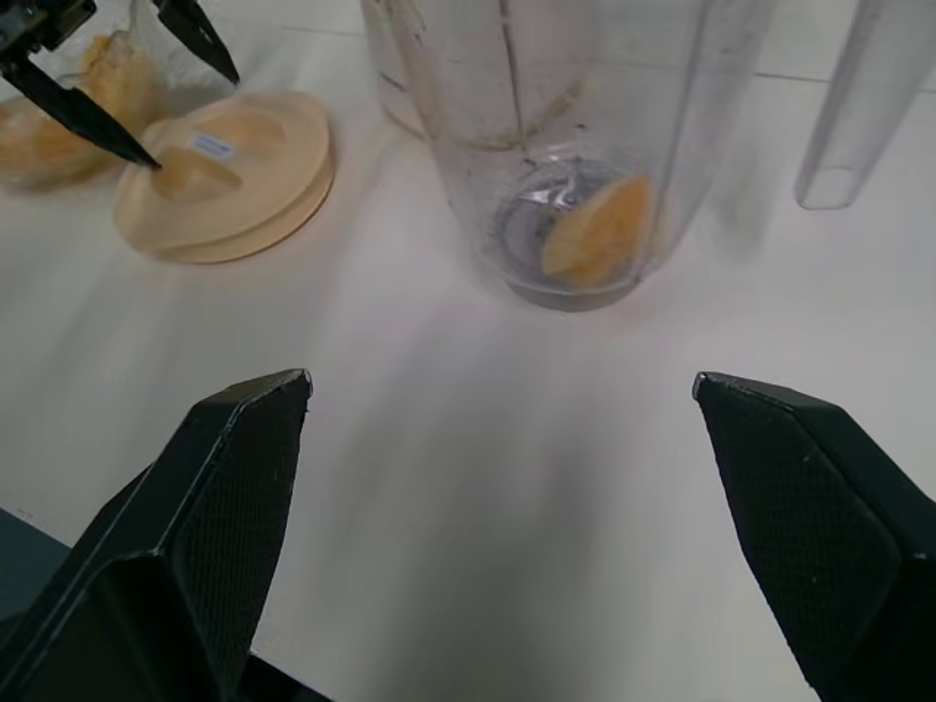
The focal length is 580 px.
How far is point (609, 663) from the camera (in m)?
0.181
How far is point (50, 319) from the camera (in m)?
0.320
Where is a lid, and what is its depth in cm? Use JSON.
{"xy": [244, 174], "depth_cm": 33.5}
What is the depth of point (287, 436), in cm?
8.9
